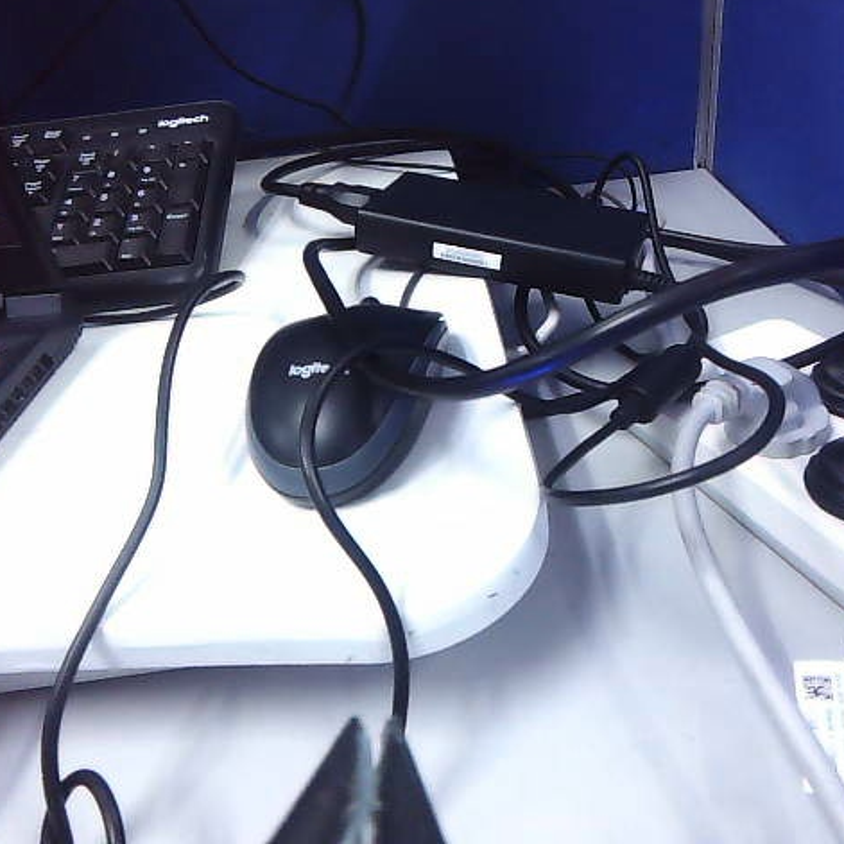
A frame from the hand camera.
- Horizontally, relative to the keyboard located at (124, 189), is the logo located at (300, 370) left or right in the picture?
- Right.
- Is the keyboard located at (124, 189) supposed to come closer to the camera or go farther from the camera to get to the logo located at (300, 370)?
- Closer.
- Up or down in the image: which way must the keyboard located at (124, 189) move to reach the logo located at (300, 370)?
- Down.
